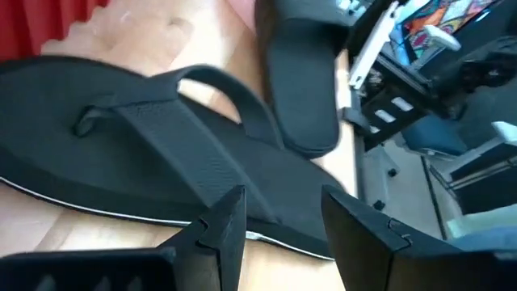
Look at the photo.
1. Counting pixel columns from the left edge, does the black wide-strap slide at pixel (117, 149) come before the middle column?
yes
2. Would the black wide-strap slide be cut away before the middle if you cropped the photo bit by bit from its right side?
no
